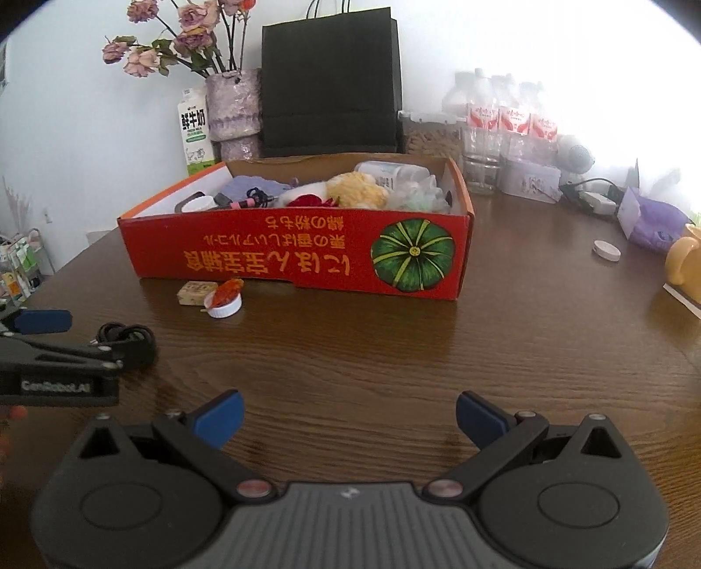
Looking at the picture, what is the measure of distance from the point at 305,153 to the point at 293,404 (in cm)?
52.3

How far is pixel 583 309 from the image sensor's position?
23.0cm

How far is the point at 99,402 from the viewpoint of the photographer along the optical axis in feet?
0.405

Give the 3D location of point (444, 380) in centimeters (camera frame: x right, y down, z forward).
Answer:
(5.4, 3.8, 18.3)

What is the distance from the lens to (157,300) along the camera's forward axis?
26.7cm

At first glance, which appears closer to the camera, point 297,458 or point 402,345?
point 297,458

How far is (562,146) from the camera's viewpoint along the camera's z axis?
0.463 meters

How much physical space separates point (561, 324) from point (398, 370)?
0.465 ft

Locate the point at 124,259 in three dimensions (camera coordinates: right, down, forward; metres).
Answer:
(-0.303, -0.076, 0.354)

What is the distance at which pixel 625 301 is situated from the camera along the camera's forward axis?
23.7cm

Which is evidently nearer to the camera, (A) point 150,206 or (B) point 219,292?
(B) point 219,292

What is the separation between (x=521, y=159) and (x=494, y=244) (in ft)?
0.928

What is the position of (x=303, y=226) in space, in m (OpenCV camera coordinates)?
(-0.034, -0.064, 0.226)

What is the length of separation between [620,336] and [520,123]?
46.7 cm

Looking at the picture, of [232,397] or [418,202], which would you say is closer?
[232,397]

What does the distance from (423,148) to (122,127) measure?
2.943ft

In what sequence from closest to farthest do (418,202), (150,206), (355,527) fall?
(355,527) < (418,202) < (150,206)

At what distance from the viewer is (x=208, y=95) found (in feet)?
1.665

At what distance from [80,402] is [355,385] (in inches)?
5.98

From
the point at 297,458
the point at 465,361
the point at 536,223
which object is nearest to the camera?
the point at 297,458

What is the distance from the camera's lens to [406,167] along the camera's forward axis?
33.0 centimetres

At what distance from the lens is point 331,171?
411mm

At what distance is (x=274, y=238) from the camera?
23.8 centimetres
